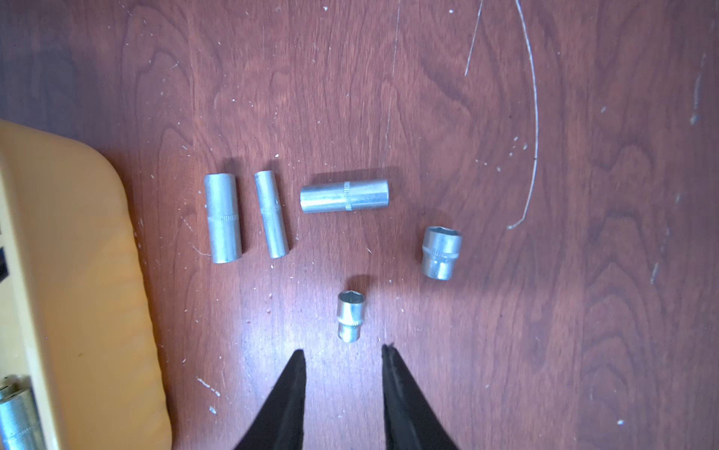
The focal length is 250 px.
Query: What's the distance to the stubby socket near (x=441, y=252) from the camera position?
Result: 12.4 centimeters
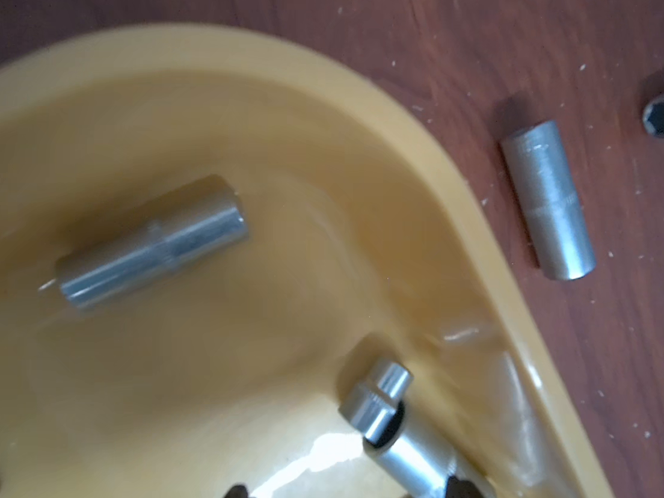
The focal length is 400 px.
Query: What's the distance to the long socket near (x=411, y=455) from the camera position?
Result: 12.4 centimeters
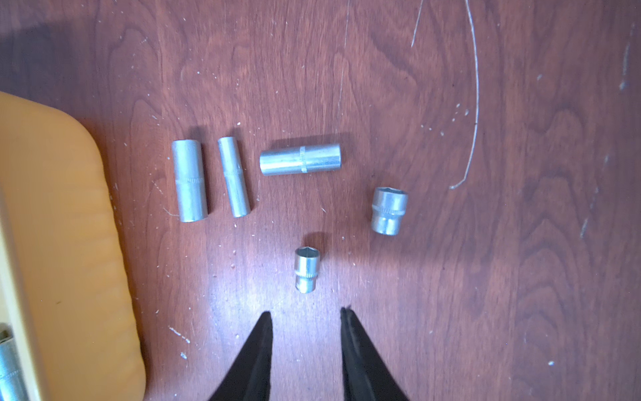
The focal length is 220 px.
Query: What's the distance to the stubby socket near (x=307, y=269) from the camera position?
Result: 13.1 centimeters
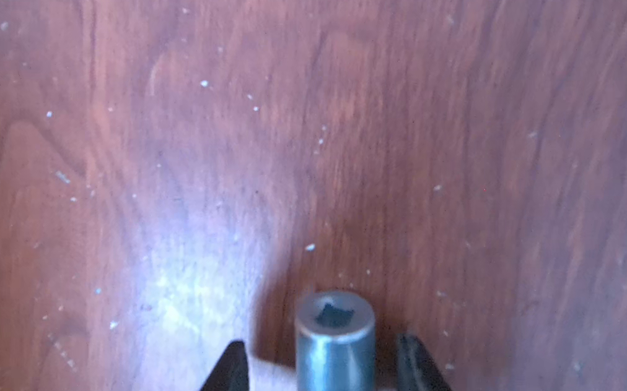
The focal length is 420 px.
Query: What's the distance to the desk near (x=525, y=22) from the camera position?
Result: 7.4 centimeters
